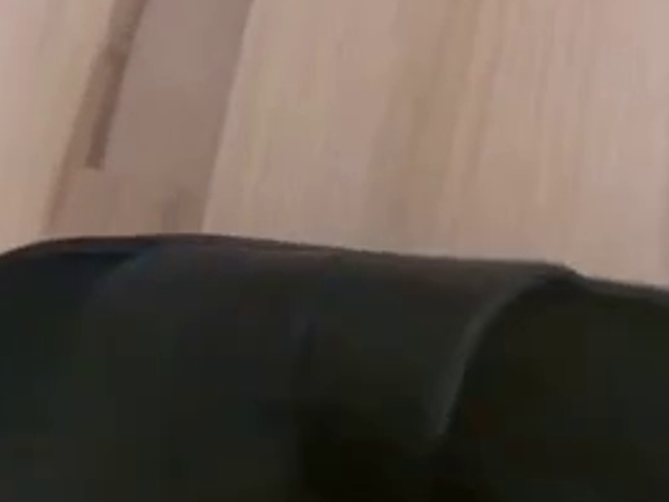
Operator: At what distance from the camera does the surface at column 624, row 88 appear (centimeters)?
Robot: 28.6 centimeters
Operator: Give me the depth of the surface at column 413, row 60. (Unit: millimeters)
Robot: 275 millimeters
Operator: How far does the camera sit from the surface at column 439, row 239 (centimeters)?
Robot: 26.3 centimeters
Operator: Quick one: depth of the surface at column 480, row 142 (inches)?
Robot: 10.7 inches
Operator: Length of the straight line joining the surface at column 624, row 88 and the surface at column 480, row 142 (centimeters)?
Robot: 5.6 centimeters
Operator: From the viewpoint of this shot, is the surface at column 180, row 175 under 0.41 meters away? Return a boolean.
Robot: true
